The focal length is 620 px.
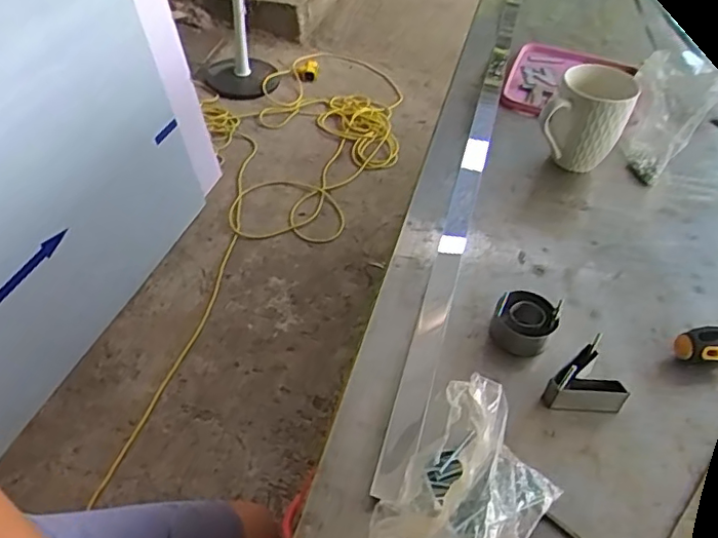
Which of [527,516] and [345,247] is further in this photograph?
[345,247]

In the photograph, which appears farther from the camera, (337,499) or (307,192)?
(307,192)

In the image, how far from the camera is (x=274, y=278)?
62.78 inches

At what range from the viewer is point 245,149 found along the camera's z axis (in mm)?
2079

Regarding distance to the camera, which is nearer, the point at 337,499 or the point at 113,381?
the point at 337,499

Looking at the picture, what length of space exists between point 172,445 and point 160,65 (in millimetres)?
900

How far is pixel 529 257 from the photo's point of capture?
0.63 metres

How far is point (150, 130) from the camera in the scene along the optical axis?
1.54 meters

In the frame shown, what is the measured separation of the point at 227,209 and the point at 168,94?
15.02 inches

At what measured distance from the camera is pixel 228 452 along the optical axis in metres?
1.29

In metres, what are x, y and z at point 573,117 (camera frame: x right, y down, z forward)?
(0.244, -0.171, 0.698)

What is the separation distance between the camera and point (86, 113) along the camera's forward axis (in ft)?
4.76

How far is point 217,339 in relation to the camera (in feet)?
4.84

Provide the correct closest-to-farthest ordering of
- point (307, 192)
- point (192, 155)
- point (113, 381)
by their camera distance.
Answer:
point (113, 381) < point (192, 155) < point (307, 192)

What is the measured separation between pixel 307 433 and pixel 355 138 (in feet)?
3.88

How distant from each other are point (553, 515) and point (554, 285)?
24.5 cm

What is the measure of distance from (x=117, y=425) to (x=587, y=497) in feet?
3.68

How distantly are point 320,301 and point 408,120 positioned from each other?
106.1 centimetres

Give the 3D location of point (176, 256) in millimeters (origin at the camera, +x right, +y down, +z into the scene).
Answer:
(-505, -36, 1706)

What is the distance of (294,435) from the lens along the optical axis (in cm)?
131.7

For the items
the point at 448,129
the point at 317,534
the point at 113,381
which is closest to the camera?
the point at 317,534

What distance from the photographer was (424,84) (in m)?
2.47

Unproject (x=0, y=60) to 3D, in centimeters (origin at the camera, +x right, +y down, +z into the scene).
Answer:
(-79.1, -46.1, 135.8)
